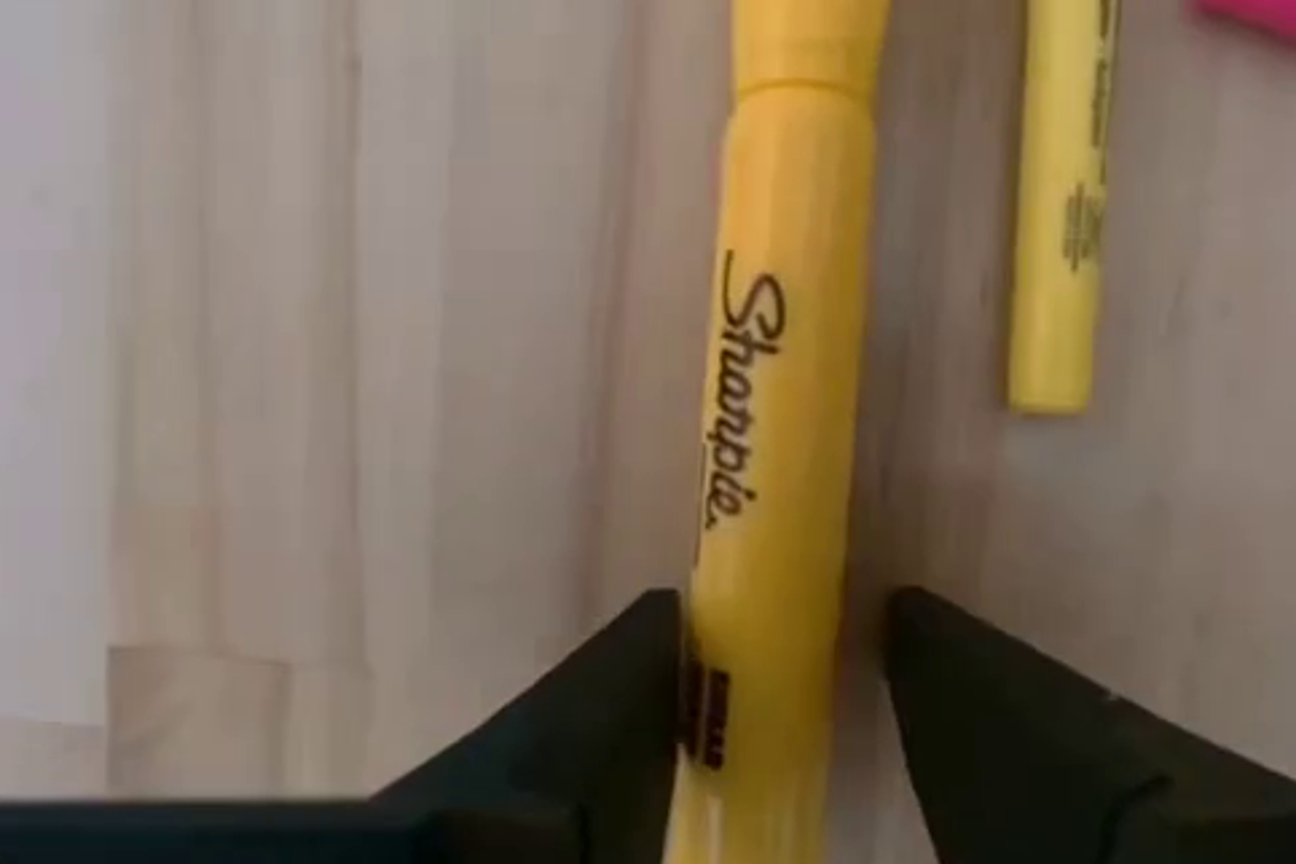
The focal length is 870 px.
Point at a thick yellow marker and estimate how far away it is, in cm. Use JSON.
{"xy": [784, 395], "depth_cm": 8.9}
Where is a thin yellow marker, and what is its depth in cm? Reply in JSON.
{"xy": [1061, 210], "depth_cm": 9.4}
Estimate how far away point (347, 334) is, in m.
0.109
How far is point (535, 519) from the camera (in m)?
0.109
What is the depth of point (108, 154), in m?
0.109
